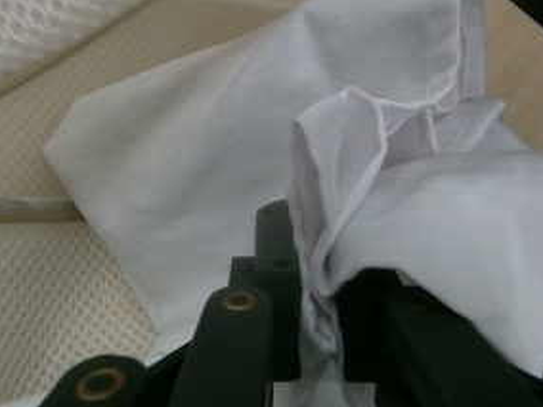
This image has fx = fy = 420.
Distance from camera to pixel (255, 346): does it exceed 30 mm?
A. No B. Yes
B. Yes
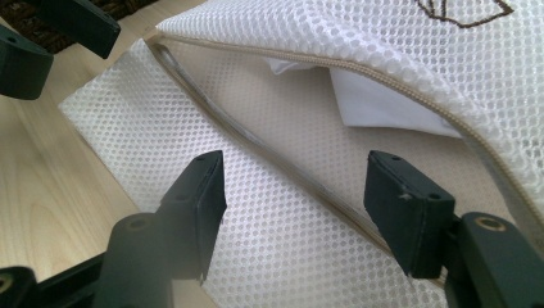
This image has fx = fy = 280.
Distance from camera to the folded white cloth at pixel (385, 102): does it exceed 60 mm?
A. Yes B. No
A. Yes
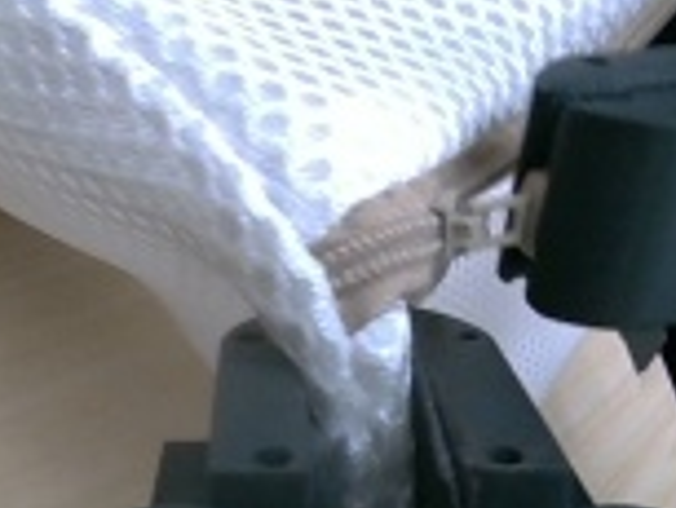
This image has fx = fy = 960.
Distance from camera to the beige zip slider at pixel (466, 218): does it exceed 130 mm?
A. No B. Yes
A. No
